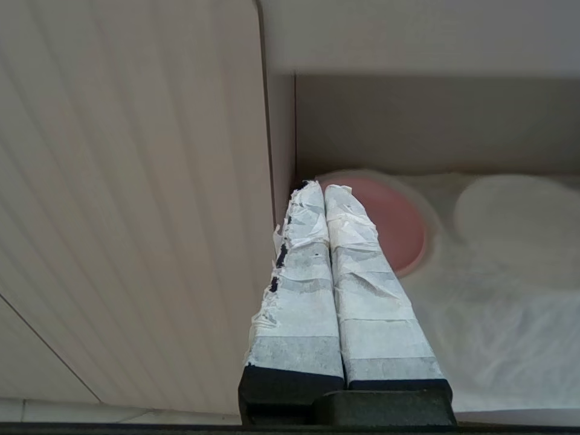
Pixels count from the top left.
> What depth does the camera see pixel column 193, row 51 at? Answer in a sentence.
The camera is 0.31 m from pixel column 193, row 51.
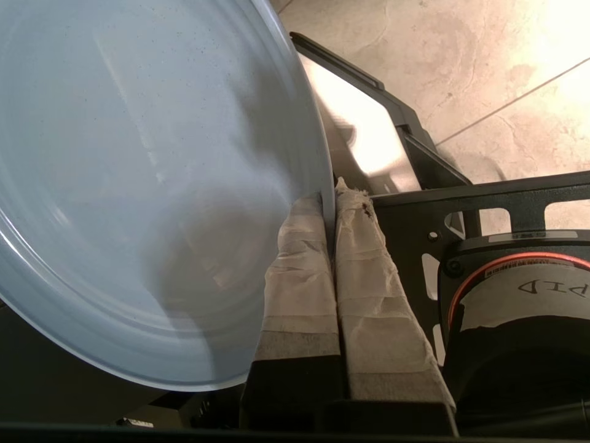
> What depth does the camera see pixel column 407, row 69 at? Answer in a sentence.
The camera is 0.67 m from pixel column 407, row 69.
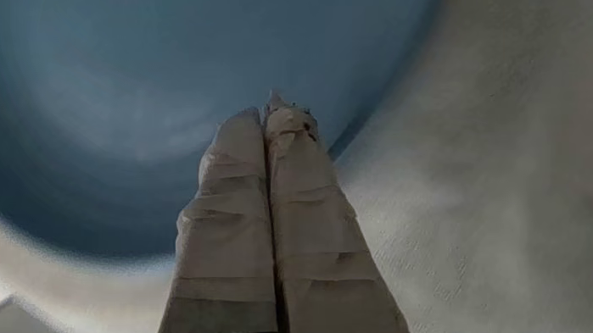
> What depth does the camera see the plate seen at column 149, row 30 at? Answer in a sentence.
The camera is 0.17 m from the plate seen at column 149, row 30.
